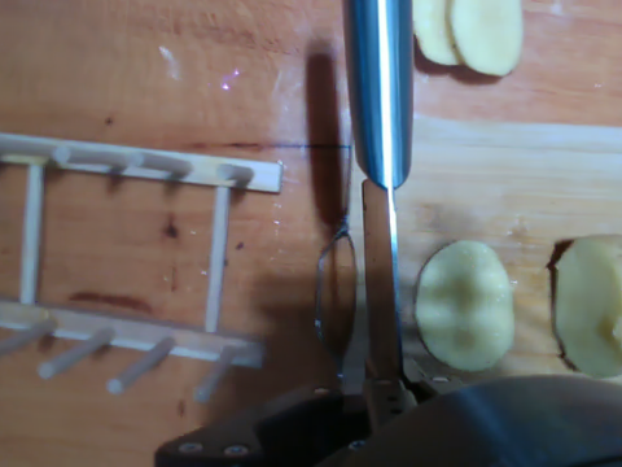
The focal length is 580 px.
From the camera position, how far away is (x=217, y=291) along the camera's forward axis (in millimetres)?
411

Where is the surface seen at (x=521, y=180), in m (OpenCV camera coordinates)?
(0.136, -0.034, 0.386)

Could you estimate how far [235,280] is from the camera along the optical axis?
414mm

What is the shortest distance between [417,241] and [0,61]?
0.318 m

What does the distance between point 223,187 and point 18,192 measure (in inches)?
5.93

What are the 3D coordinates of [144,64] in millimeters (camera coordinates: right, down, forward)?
(-116, -118, 407)

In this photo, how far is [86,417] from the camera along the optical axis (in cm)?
42.6

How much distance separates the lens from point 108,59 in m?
0.408

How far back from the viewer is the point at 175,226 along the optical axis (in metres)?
0.415

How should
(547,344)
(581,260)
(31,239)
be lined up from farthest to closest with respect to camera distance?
(31,239) → (547,344) → (581,260)

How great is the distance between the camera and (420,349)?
0.398 m

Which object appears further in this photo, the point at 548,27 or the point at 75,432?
the point at 75,432

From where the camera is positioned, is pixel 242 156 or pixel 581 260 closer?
pixel 581 260

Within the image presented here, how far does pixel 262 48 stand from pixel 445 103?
0.130 meters

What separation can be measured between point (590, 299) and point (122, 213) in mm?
308

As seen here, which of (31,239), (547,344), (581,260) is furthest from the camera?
(31,239)

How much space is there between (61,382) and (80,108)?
0.653 ft

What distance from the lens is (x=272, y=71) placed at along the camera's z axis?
0.405 metres

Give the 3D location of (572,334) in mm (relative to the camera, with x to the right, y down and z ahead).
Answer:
(159, 61, 365)

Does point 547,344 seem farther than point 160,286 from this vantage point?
No

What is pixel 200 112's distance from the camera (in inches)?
16.07

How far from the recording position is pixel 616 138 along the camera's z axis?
0.383 meters

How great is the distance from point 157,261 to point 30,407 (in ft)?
0.481
